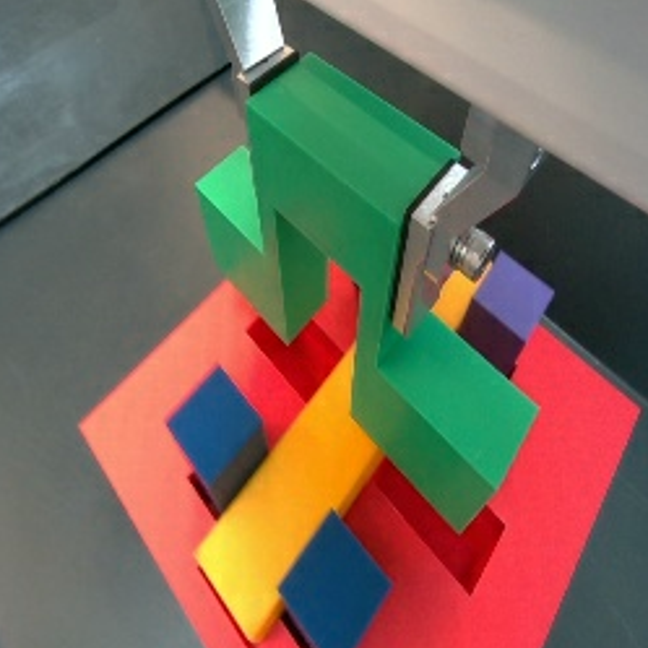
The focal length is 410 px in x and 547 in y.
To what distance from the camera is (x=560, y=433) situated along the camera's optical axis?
230mm

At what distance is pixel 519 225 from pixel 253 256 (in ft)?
0.724

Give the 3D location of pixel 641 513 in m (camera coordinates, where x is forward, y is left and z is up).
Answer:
(0.265, -0.206, -0.093)

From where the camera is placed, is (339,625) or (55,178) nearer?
(339,625)

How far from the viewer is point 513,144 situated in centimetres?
8.7

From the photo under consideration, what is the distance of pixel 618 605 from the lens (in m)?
0.243

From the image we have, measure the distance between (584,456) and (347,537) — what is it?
15.2 centimetres

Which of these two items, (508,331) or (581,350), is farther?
(581,350)

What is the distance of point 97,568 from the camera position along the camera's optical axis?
0.246 m

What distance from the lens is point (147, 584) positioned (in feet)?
0.796

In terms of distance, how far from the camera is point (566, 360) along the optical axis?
249 millimetres

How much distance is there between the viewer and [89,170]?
39.3 centimetres

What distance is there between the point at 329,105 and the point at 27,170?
0.367 meters

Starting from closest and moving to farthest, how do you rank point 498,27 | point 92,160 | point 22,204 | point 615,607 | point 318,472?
point 498,27 < point 318,472 < point 615,607 < point 22,204 < point 92,160

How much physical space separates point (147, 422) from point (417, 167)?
0.186 metres

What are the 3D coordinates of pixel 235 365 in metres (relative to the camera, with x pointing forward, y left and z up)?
(0.245, 0.053, -0.019)

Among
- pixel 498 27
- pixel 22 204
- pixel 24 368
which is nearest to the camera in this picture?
pixel 498 27

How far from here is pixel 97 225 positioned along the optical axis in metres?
0.362

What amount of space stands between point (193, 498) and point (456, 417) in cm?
14.1

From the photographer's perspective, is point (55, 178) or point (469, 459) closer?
point (469, 459)

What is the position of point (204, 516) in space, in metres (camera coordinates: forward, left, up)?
(0.208, 0.062, -0.075)

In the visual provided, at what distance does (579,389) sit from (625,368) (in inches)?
3.57

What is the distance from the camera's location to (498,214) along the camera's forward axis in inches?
12.46
